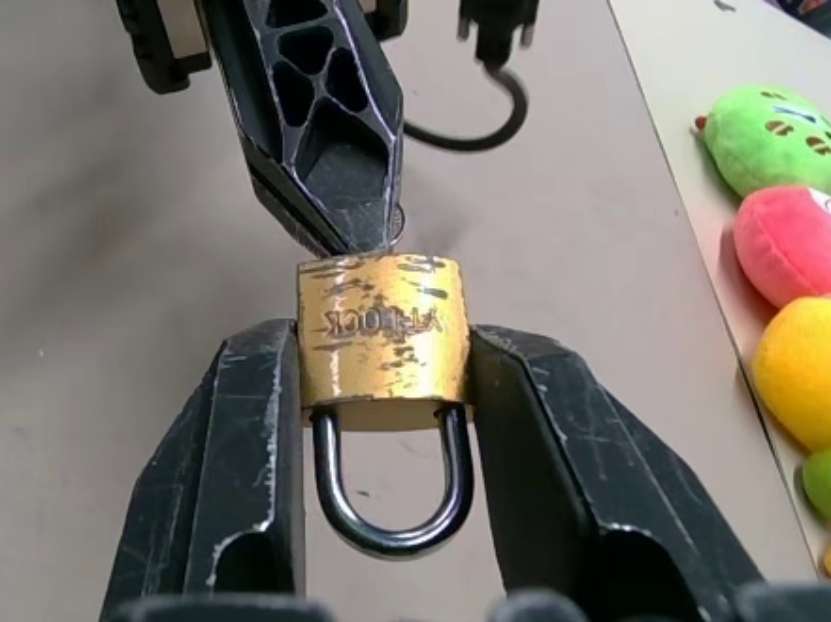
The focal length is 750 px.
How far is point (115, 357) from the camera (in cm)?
20.4
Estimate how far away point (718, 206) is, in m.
0.407
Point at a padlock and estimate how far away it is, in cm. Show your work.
Pixel: (383, 325)
Endpoints: (381, 254), (389, 556)
Span in the image = √((389 - 381)² + (556 - 254)²) = 302 px
Actual span ≈ 4.1 cm
Depth = focal length · actual span / span in the image = 750 · 4.1 / 302 = 10.2 cm
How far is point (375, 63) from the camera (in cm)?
13.3
